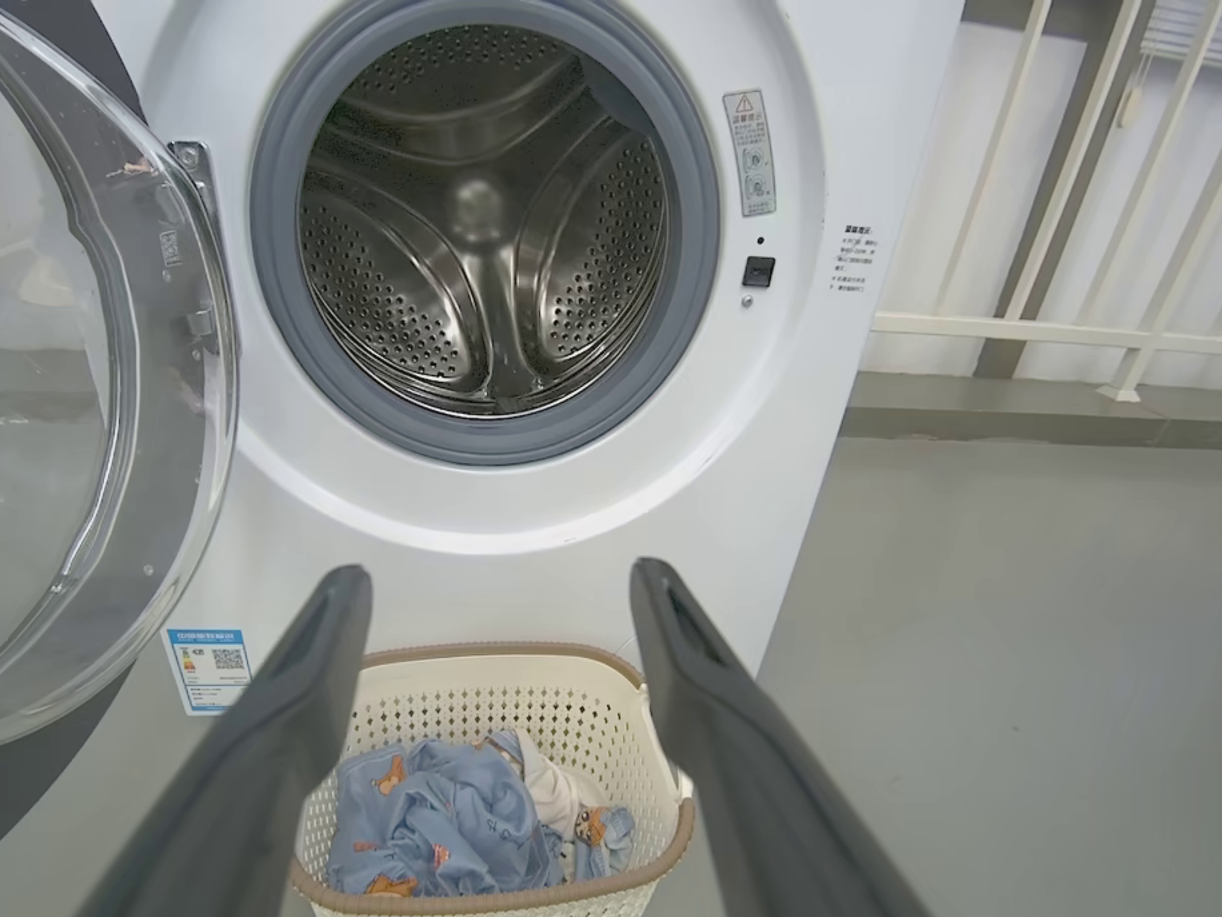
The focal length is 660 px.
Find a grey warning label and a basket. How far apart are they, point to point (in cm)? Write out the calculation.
Grey warning label: at (749, 122), depth ≈ 42.8 cm
Basket: at (552, 689), depth ≈ 58.9 cm
Difference across the image ≈ 44.4 cm
Depth difference = 58.9 - 42.8 = 16.1 cm
Distance = √(difference across the image² + depth difference²) = √(44.4² + 16.1²) = 47.2 cm
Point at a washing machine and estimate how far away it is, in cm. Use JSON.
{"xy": [375, 284], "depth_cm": 76.6}
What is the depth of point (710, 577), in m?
0.592
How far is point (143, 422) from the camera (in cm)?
34.3
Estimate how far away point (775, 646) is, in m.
0.784
